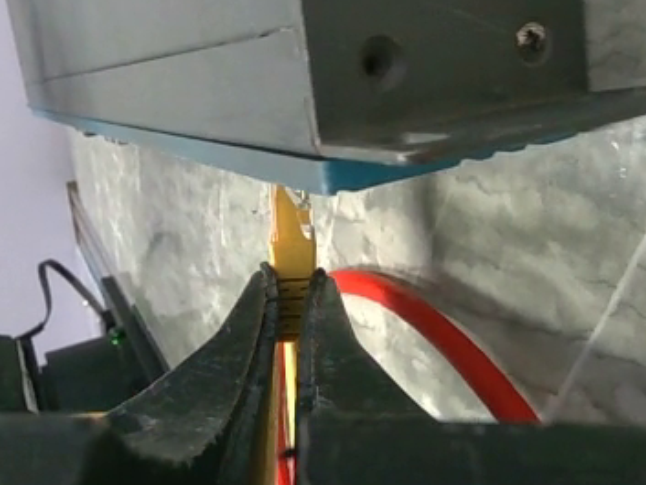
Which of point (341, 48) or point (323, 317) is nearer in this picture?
point (341, 48)

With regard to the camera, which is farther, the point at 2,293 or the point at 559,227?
the point at 2,293

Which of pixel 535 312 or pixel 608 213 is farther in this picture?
pixel 535 312

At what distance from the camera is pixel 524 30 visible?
95mm

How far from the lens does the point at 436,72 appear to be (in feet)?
0.293

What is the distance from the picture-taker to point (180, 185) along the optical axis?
0.330m

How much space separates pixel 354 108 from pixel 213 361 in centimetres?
3.9

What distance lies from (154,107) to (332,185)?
0.257 feet

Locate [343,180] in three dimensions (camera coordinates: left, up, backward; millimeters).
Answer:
(-2, 8, -88)

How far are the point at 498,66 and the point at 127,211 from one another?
418 mm

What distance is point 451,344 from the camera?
0.456 feet

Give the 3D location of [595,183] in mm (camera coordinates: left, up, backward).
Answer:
(-40, 9, -105)

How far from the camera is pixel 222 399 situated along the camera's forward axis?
0.277 feet

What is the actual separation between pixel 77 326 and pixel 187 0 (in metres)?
0.779

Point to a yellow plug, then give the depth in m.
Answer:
(293,266), 0.141 m

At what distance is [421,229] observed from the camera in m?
0.152

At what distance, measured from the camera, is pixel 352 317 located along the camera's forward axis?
19.4 cm

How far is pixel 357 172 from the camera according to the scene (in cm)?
8.8
